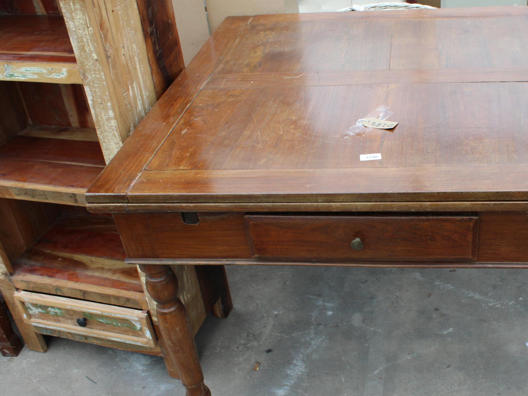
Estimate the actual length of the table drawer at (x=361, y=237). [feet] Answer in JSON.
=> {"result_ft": 1.3}
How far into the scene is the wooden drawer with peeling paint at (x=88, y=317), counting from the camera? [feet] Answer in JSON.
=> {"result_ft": 6.4}
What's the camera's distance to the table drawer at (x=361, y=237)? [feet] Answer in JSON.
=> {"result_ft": 4.7}
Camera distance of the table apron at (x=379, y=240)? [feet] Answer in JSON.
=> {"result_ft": 4.7}
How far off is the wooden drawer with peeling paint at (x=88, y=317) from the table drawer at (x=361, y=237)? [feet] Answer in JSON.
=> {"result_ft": 2.8}
